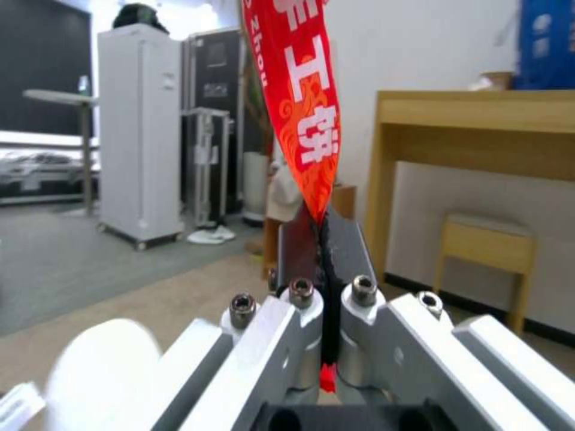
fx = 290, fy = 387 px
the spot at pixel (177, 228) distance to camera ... 2.1 m.
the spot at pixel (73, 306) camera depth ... 1.2 m.
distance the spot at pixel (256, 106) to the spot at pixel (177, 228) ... 1.2 m.
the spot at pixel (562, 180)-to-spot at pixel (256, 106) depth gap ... 1.4 m.
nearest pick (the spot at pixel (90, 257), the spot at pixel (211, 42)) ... The spot at pixel (90, 257).
